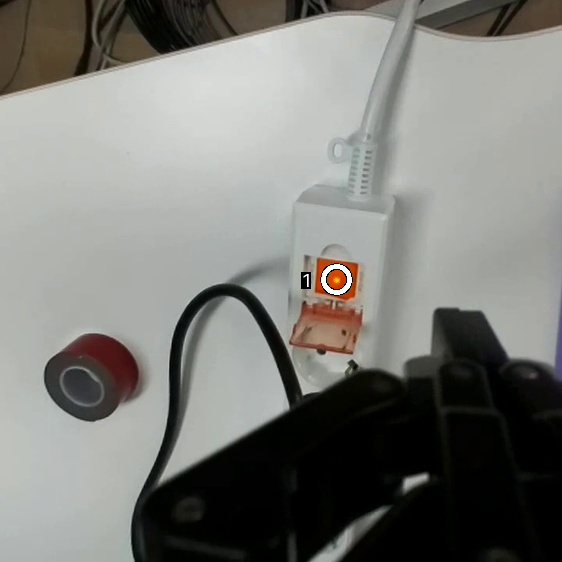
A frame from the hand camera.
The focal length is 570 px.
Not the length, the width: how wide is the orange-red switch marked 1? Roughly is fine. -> ~2 centimeters
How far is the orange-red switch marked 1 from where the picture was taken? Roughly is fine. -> ~29 centimeters
